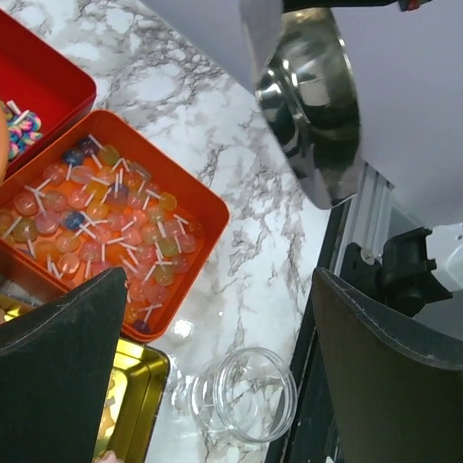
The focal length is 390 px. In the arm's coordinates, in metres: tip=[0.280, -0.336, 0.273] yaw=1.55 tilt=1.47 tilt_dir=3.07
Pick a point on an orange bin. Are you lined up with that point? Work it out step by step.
Orange bin: pixel (201, 207)
Going straight down, the gripper lands at: (75, 390)
Offset right in the image ≈ 0.091 m
Offset up in the image ≈ 0.206 m
Image right, in the arm's axes = (cos(yaw), sin(yaw)) = (cos(1.55), sin(1.55)) = (0.021, 1.000)
Image up, in the arm's axes = (-sin(yaw), cos(yaw)) = (-1.000, 0.021)
Move = offset right × image right + offset up × image up = 0.091 × (0.021, 1.000) + 0.206 × (-1.000, 0.021) = (-0.204, 0.095) m
New position = tip + move = (0.280, -0.336) + (-0.204, 0.095) = (0.076, -0.241) m
Distance to move = √((-0.204)² + 0.095²) = 0.225 m
Lined up (within 0.02 m)? 0.225 ≥ 0.02, so no
